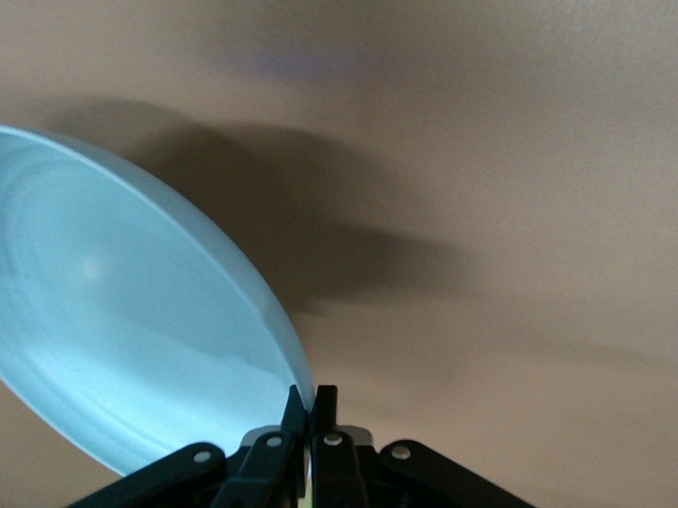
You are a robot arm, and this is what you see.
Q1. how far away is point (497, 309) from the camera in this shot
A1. Maybe 7.7in.

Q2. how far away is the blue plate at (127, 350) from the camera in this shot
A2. Maybe 7.8in.

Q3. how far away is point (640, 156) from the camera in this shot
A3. Maybe 5.7in.

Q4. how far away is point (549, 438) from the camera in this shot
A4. Maybe 9.3in.

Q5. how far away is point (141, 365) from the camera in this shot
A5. Maybe 7.9in.

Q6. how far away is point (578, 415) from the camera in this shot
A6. Maybe 8.7in.

